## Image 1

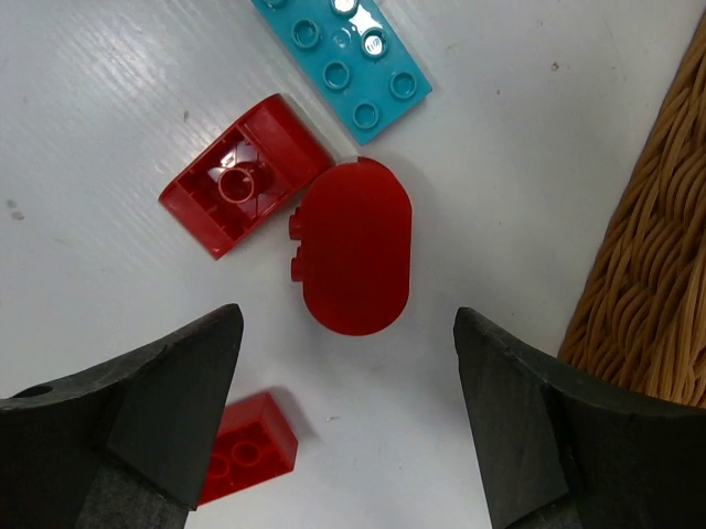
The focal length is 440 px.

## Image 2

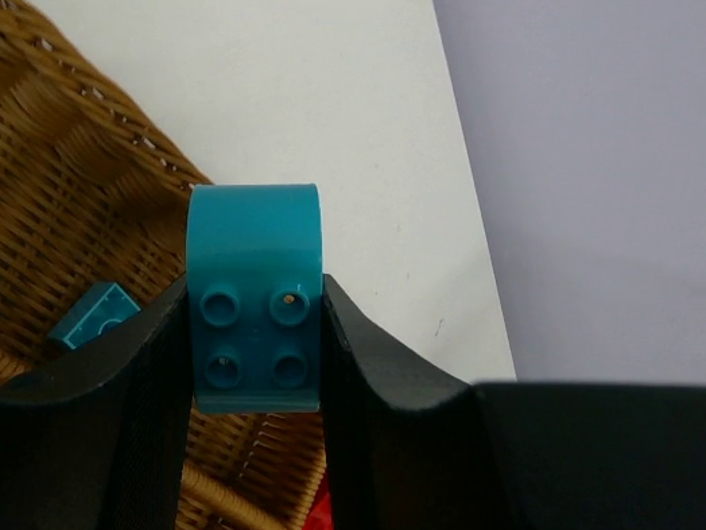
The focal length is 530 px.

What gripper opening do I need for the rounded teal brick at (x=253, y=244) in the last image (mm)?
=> Best guess: 30 millimetres.
